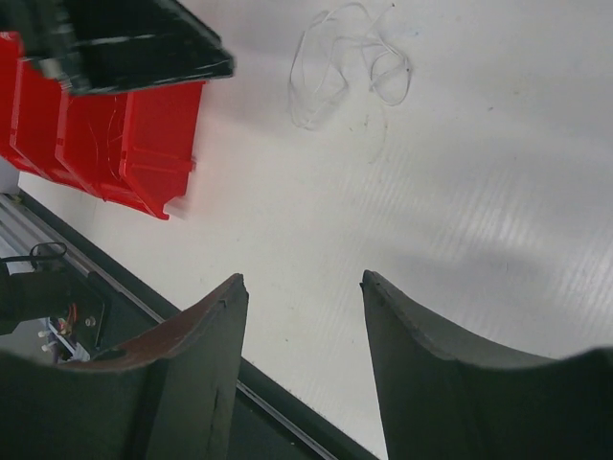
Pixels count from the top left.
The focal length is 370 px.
1. What's the depth to pixel (571,284)? No need to be exact.
212 mm
2. What depth would a depth sensor at the camera report for pixel (256,80)? No need to be exact.
342 mm
3. Work out whether pixel (70,299) or pixel (179,335) is the more distant one.
pixel (70,299)
